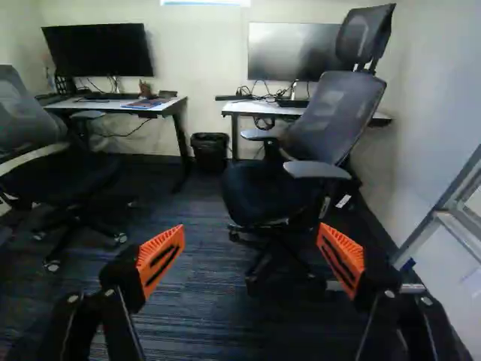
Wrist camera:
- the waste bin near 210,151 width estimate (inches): 13.2
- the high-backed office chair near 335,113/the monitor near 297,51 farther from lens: monitor
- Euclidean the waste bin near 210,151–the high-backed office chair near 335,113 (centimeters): 127.1
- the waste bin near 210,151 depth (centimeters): 180.5
